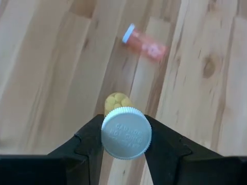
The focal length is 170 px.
Who is nearer to the camera, point (235, 92) or the yellow bottle @ (125, 131)? yellow bottle @ (125, 131)
What's the z-distance of point (86, 118) from the camera, in m? Just the number. 0.234
What is the distance between the camera and point (171, 159), in m? Just the number. 0.068
Is point (220, 117) further away from the camera than point (174, 162)? (Y/N) Y
